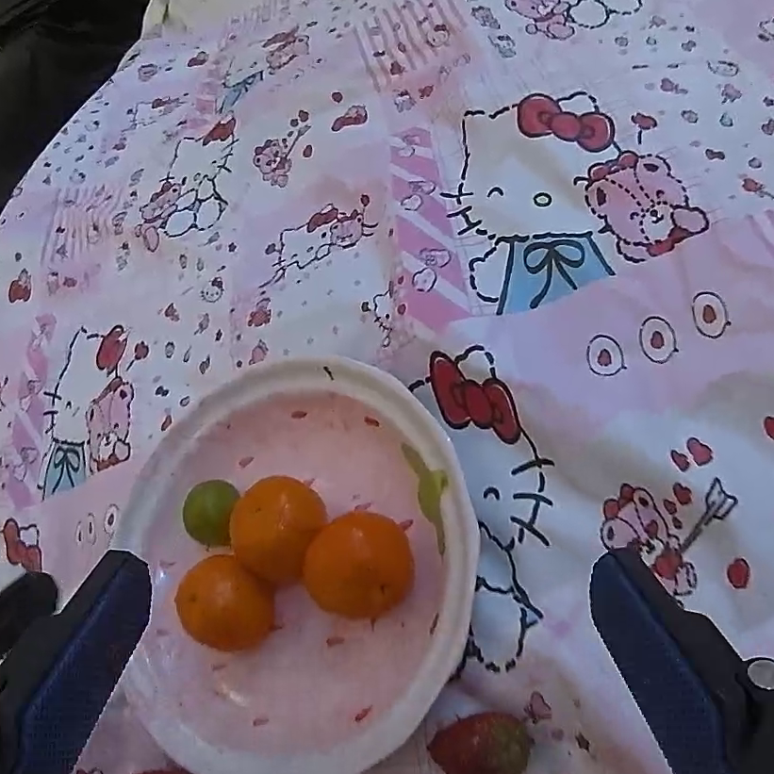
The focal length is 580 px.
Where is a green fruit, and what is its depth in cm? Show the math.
Pixel: (208, 513)
Edge pixels: (201, 544), (216, 479)
Size in the image = sqrt((216 - 201)^2 + (544 - 479)^2) = 67 px
Physical size: about 3.2 cm
Depth = focal length * physical size / size in the image = 580 * 3.2 / 67 = 27.7 cm
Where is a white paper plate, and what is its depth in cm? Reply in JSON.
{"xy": [439, 634], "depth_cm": 19.6}
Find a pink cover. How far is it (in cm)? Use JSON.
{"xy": [772, 335], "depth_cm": 17.0}
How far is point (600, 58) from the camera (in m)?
0.27
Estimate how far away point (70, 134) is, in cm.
52.7
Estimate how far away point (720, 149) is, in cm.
20.7
